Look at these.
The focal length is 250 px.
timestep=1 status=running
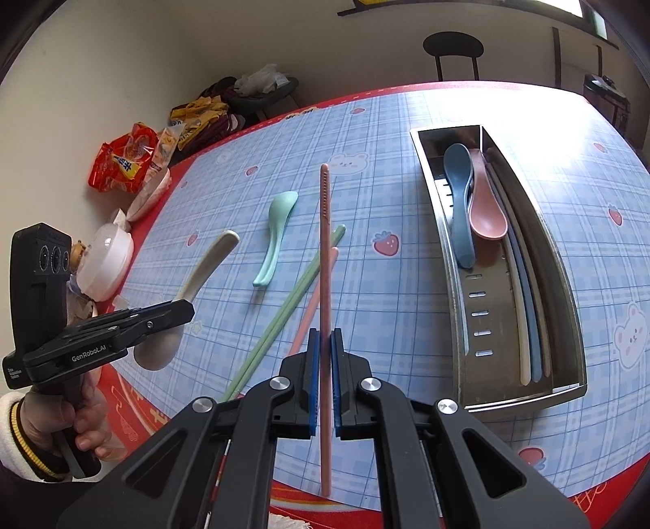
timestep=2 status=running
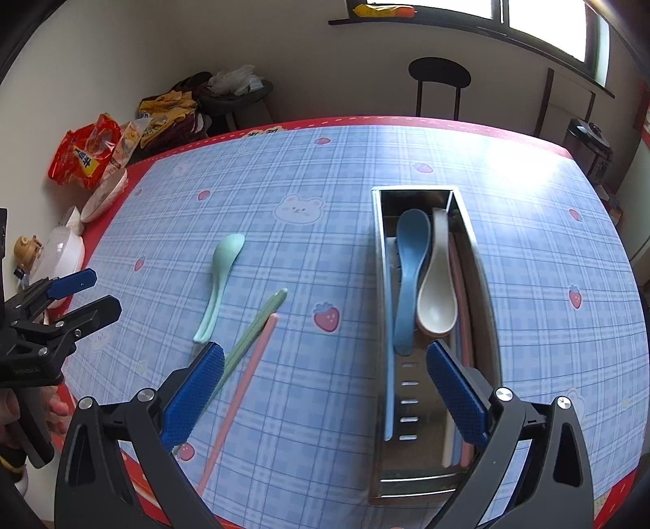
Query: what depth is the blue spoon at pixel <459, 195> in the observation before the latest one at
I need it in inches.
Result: around 8.0 inches
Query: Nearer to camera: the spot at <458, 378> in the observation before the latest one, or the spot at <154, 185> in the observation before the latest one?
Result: the spot at <458, 378> in the observation before the latest one
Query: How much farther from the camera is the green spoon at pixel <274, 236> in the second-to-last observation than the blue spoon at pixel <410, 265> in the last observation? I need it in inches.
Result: 2.4 inches
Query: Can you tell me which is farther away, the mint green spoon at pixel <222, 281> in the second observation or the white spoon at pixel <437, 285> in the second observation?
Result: the mint green spoon
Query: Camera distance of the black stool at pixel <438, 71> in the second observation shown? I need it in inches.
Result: around 25.1 inches
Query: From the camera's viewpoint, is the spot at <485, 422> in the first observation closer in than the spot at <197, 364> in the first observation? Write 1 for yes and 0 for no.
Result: 1
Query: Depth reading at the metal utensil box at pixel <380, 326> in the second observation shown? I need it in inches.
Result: around 7.0 inches
